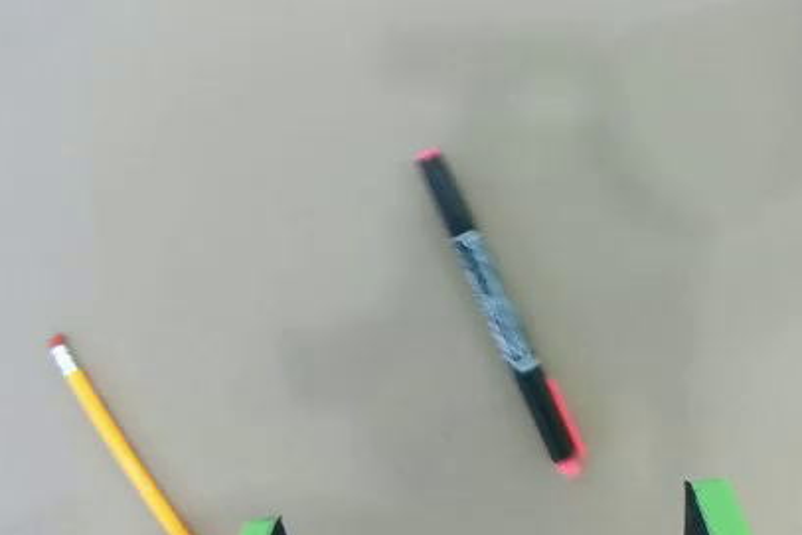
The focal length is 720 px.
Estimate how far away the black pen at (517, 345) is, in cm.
28.0
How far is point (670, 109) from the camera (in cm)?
26.0
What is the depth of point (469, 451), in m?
0.286
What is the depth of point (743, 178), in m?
0.264
